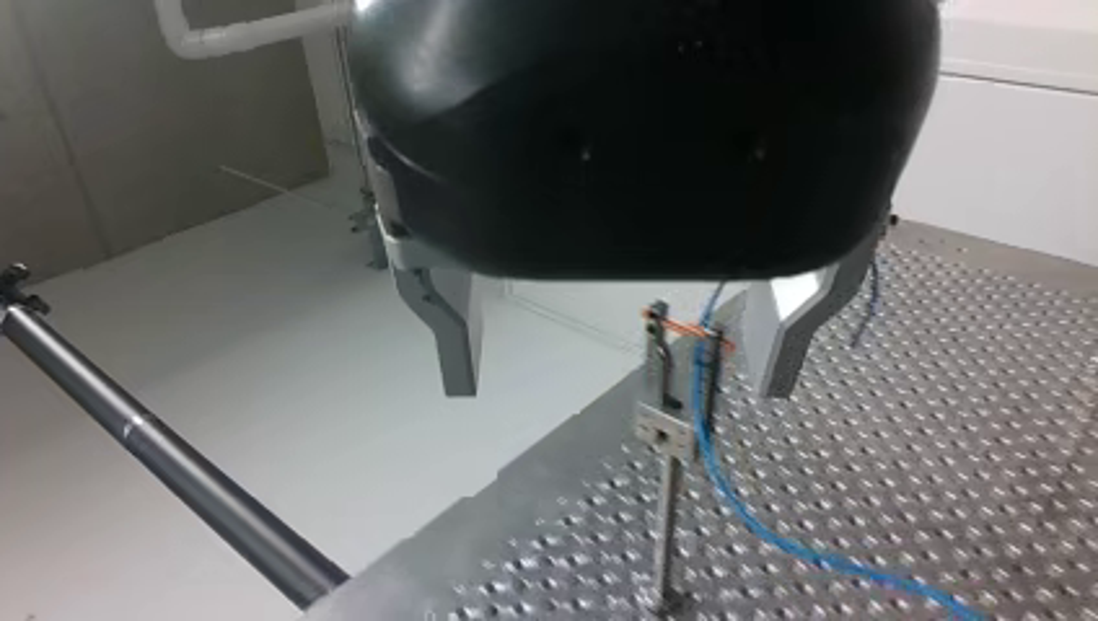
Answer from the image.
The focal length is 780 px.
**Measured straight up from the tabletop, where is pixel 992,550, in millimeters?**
0

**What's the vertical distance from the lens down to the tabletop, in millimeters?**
324

